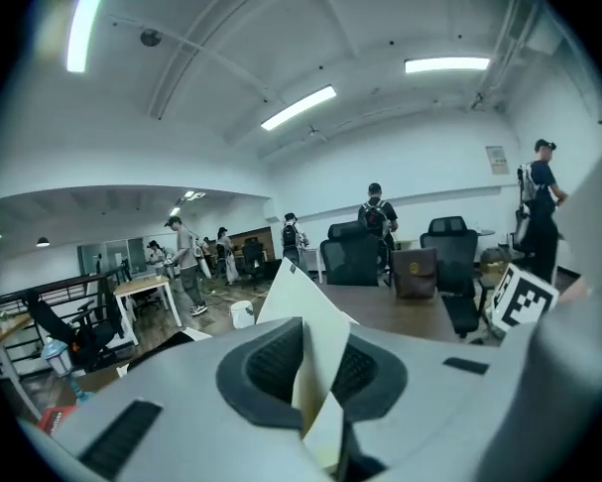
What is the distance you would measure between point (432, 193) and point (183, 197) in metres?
6.351

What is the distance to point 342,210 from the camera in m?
3.067

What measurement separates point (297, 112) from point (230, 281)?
3.976 meters

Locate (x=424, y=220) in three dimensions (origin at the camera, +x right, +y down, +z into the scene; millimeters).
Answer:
(2206, -369, 2182)

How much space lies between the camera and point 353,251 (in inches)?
48.63

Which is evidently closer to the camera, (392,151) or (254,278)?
(392,151)

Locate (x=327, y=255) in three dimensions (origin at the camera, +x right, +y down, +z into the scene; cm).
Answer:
(24.3, 13.1, 133.3)

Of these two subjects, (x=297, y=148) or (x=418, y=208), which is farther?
(x=297, y=148)

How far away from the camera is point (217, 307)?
7.685 feet

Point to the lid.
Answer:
(305,319)

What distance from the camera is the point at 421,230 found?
223.1 cm

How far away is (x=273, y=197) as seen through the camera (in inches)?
150.08

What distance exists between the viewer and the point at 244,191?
312.1 cm

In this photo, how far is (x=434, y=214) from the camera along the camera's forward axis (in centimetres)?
207.5

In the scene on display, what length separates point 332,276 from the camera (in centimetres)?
127.3

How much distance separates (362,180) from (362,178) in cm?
3.9

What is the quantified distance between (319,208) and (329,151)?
1.304 m
